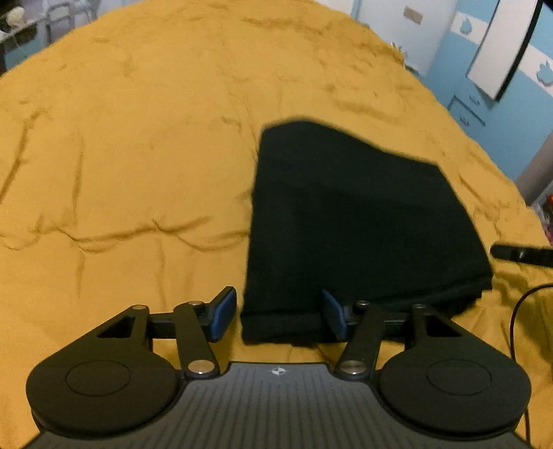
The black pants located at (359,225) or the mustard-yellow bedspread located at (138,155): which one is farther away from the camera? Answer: the mustard-yellow bedspread
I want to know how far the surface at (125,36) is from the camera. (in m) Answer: approximately 0.586 m
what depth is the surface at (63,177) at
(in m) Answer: approximately 0.212 m
